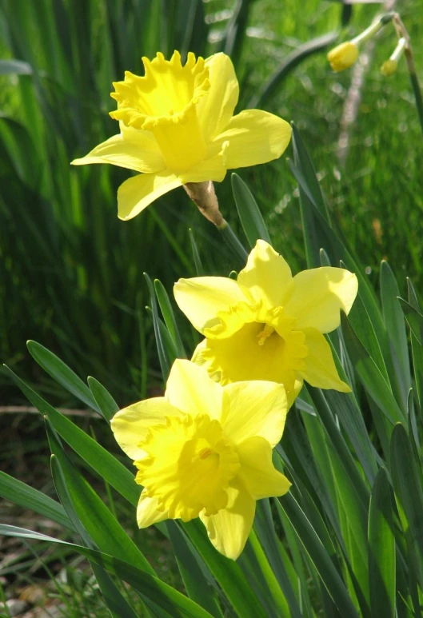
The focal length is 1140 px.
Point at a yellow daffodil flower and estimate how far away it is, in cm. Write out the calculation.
Location: (184, 129)
Edge pixels: (72, 161), (283, 120)
Apparent span = √((283 - 72)² + (161 - 120)²) = 215 px
True span ≈ 9.0 cm
Distance = focal length · true span / apparent span = 1140 · 9.0 / 215 = 47.7 cm
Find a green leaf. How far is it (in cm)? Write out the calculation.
Location: (94, 511)
Edge pixels: (46, 421), (152, 573)
Apparent span = √((152 - 46)² + (573 - 421)²) = 185 px
True span ≈ 7.9 cm
Distance = focal length · true span / apparent span = 1140 · 7.9 / 185 = 48.7 cm
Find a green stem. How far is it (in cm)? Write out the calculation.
Location: (233, 241)
Edge pixels: (221, 223), (245, 261)
Apparent span = √((245 - 221)² + (261 - 223)²) = 45 px
True span ≈ 1.9 cm
Distance = focal length · true span / apparent span = 1140 · 1.9 / 45 = 48.1 cm
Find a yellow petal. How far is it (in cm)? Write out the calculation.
Location: (127, 153)
Edge pixels: (73, 159), (160, 152)
Apparent span = √((160 - 73)² + (159 - 152)²) = 87 px
True span ≈ 3.7 cm
Distance = focal length · true span / apparent span = 1140 · 3.7 / 87 = 48.5 cm
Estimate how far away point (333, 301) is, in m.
0.444
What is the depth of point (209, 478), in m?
0.430
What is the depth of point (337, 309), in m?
0.442
